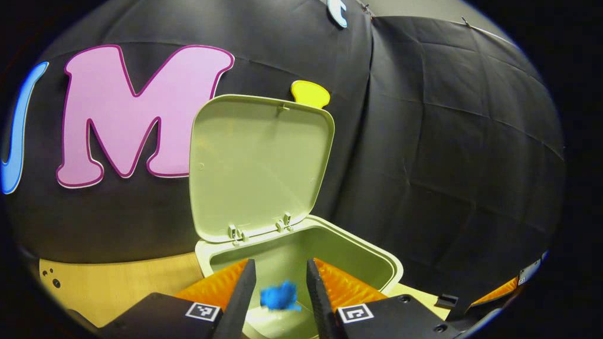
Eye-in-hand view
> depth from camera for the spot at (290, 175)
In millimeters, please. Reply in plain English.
The camera's distance to the spot at (290, 175) comes out to 255 millimetres.
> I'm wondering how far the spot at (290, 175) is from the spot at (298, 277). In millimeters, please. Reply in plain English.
The estimated distance from the spot at (290, 175) to the spot at (298, 277) is 269 millimetres.
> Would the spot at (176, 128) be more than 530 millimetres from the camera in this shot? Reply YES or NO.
NO
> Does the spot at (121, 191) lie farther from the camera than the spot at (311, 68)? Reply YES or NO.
NO
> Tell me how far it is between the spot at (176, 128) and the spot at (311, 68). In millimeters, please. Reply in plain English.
The estimated distance from the spot at (311, 68) to the spot at (176, 128) is 405 millimetres.
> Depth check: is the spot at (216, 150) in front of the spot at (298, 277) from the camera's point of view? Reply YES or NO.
YES
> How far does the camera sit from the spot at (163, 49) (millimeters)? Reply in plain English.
In this image, the depth of the spot at (163, 49) is roughly 198 millimetres.
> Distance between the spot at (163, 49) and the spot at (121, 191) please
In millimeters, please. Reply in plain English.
From the spot at (163, 49) to the spot at (121, 191) it is 312 millimetres.
